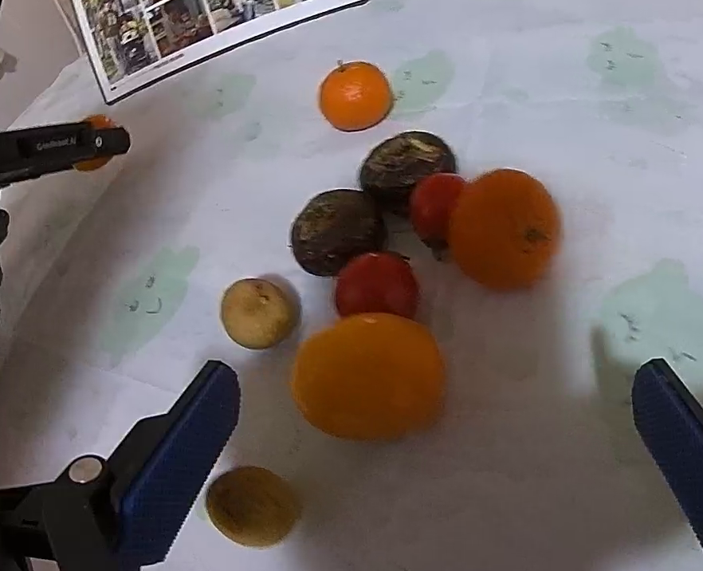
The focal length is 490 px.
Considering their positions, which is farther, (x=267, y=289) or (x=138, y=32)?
(x=138, y=32)

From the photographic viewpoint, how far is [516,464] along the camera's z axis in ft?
0.42

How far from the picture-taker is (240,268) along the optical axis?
0.22 m

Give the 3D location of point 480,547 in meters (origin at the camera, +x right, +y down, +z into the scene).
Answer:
(0.032, 0.073, 0.118)

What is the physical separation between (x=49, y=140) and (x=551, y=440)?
250 millimetres

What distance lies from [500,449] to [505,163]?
0.12 meters

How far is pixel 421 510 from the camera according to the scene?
0.13 metres

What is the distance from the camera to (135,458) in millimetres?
79

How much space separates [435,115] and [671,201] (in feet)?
0.43

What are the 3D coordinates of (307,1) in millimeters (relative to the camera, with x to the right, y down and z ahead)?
(-48, -253, 390)

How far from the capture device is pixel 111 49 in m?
0.42

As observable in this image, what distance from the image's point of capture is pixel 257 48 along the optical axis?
0.39 meters

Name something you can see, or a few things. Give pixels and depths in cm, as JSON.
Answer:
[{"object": "round bench", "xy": [596, 41], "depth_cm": 24.0}]

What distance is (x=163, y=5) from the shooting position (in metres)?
0.40

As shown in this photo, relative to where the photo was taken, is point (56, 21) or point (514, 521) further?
point (56, 21)

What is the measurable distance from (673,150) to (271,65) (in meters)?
0.30

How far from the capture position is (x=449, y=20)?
0.31 metres

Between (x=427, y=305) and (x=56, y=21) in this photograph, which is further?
(x=56, y=21)
